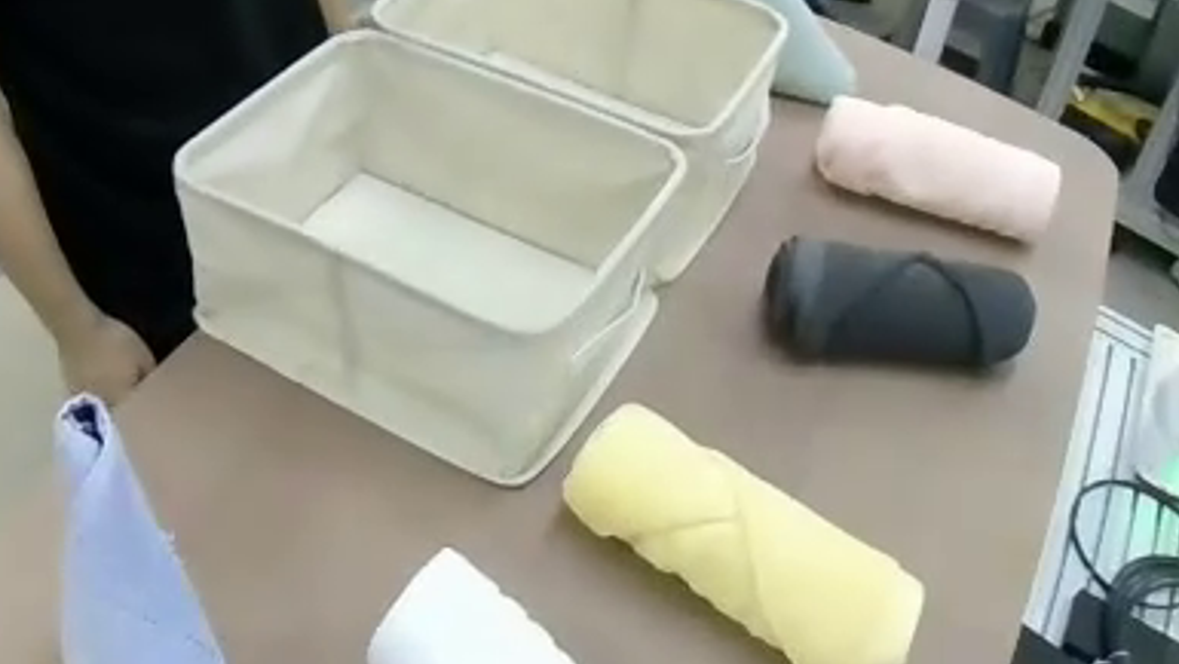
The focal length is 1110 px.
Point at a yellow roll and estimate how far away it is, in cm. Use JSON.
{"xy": [813, 592], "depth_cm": 59.5}
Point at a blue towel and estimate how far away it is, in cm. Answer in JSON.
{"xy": [139, 653], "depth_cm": 49.4}
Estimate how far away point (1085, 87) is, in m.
2.256
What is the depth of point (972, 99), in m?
1.035
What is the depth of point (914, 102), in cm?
101.9
